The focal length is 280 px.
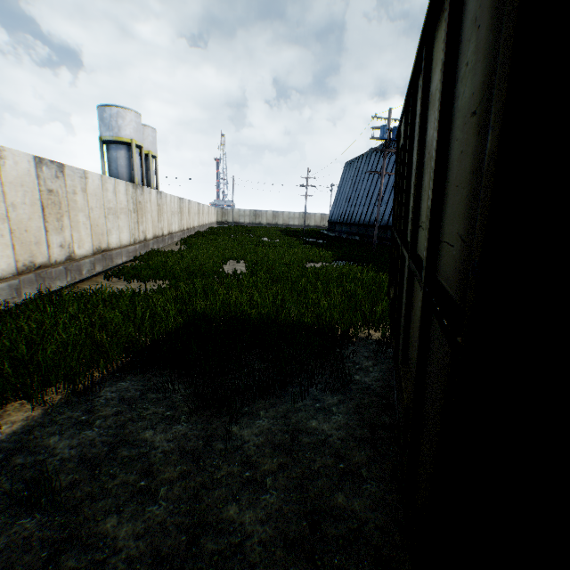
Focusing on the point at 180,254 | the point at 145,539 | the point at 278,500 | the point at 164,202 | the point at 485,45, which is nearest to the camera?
the point at 485,45

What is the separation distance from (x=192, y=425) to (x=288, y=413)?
47.8 inches

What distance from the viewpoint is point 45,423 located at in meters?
3.43

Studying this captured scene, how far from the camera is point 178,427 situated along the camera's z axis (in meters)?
3.47

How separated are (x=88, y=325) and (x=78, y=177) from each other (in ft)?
23.1

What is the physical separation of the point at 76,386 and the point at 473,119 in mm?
5015

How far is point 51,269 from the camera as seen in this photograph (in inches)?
317

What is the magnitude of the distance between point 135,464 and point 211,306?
4468 mm

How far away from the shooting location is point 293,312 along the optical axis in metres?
6.71

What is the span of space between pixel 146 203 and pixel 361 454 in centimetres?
1694

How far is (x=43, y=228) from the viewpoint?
306 inches

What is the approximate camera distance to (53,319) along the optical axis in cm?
561

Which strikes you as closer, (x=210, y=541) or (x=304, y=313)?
(x=210, y=541)

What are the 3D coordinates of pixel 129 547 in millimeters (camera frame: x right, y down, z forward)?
(-1207, 2037, 2213)

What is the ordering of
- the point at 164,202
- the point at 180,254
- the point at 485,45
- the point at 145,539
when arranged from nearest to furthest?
the point at 485,45, the point at 145,539, the point at 180,254, the point at 164,202

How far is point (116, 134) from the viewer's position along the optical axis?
1159 inches

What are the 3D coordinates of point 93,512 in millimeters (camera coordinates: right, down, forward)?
(-1644, 1959, 2453)

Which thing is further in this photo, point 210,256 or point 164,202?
point 164,202

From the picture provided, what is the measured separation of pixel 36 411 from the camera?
3.61 meters

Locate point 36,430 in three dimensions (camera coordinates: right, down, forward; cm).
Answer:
(-289, 169, 331)

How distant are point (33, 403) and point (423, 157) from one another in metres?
5.06

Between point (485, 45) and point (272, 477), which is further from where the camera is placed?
point (272, 477)

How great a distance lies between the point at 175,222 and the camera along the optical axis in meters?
23.5
